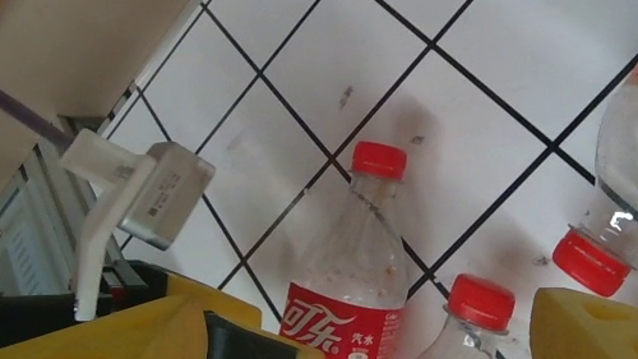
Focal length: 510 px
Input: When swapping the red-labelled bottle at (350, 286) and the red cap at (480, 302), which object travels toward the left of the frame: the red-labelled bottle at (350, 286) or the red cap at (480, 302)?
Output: The red cap
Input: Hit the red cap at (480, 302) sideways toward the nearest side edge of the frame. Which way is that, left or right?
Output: Right
